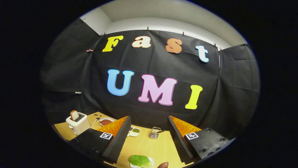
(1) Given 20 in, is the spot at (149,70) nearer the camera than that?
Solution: no
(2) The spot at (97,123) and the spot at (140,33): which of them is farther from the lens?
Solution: The spot at (140,33) is more distant.
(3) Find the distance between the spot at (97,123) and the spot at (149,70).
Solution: roughly 32.9 in
